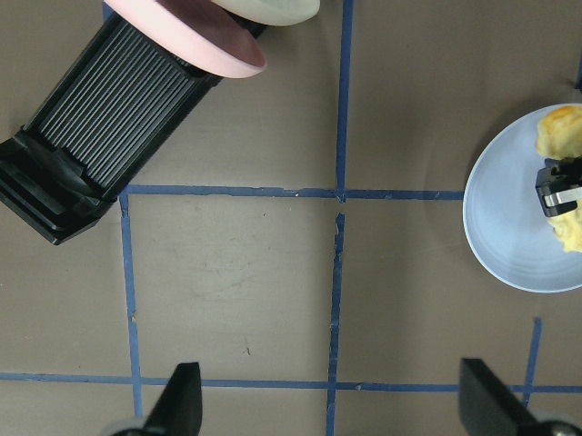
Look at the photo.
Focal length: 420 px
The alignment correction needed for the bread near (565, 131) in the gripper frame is 23.8 cm to the right and 11.3 cm up.
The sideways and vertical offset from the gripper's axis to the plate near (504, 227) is 21.7 cm to the right and 1.4 cm up.
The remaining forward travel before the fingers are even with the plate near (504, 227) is 30.9 cm.
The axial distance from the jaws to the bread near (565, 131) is 24.7 cm.
